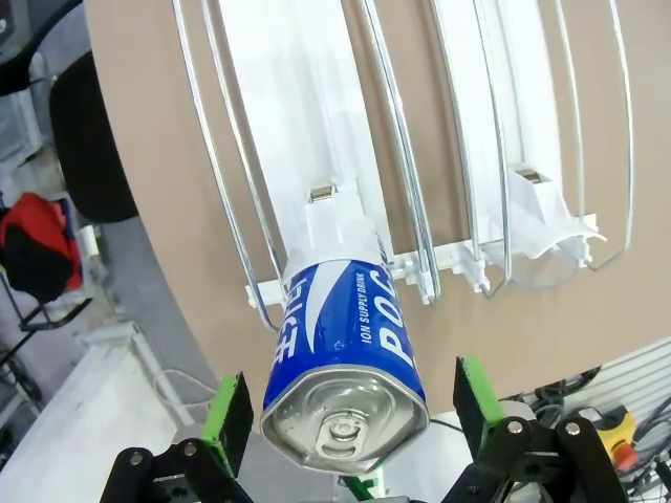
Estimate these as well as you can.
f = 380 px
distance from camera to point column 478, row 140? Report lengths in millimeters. Approximately 202 mm
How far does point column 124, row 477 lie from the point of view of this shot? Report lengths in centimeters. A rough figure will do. Approximately 8 cm
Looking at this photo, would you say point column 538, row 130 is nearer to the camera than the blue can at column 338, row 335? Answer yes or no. No
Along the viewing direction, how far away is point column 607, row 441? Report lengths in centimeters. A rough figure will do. Approximately 48 cm
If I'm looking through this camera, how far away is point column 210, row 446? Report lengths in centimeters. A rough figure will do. Approximately 10 cm
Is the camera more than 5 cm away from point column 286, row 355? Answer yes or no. Yes
